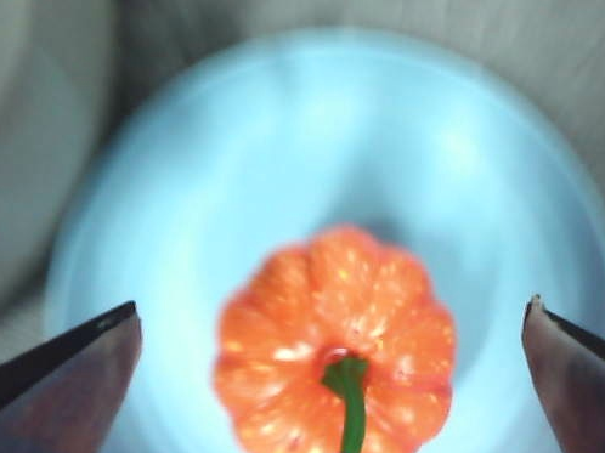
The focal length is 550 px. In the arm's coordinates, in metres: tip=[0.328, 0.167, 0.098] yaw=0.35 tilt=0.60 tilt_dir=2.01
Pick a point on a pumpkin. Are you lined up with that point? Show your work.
Pumpkin: at (339, 330)
Where the gripper would land, going straight down: (337, 320)
Offset right in the image: about 0.001 m
Offset up in the image: about -0.004 m
Image right, in the arm's axes = (cos(yaw), sin(yaw)) = (cos(0.35), sin(0.35)) = (0.939, 0.343)
Image up, in the arm's axes = (-sin(yaw), cos(yaw)) = (-0.343, 0.939)
Move = offset right * image right + offset up * image up = 0.001 * (0.939, 0.343) + (-0.004) * (-0.343, 0.939) = (0.002, -0.003) m
New position = tip + move = (0.328, 0.167) + (0.002, -0.003) = (0.330, 0.164) m
Distance to move = sqrt(0.002^2 + (-0.003)^2) = 0.004 m
Lined up (within 0.02 m)? 0.004 < 0.02, so yes
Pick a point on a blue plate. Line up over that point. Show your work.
Blue plate: at (295, 134)
Where the gripper would land, going straight down: (337, 320)
Offset right in the image: about -0.020 m
Offset up in the image: about 0.076 m
Image right, in the arm's axes = (cos(yaw), sin(yaw)) = (cos(0.35), sin(0.35)) = (0.939, 0.343)
Image up, in the arm's axes = (-sin(yaw), cos(yaw)) = (-0.343, 0.939)
Move = offset right * image right + offset up * image up = -0.020 * (0.939, 0.343) + 0.076 * (-0.343, 0.939) = (-0.045, 0.065) m
New position = tip + move = (0.328, 0.167) + (-0.045, 0.065) = (0.283, 0.232) m
Distance to move = sqrt((-0.045)^2 + 0.065^2) = 0.079 m
Lined up already (within 0.02 m)? 0.079 >= 0.02, so no
